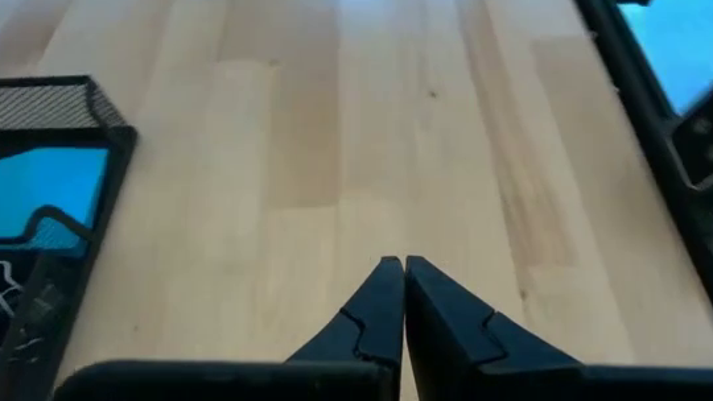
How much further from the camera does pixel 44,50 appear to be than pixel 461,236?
98 mm
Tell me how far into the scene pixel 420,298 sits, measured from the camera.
82 mm
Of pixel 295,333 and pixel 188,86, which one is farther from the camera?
pixel 188,86
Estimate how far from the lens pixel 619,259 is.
230 mm
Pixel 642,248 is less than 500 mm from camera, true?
yes
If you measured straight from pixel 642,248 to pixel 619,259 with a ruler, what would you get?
16 mm
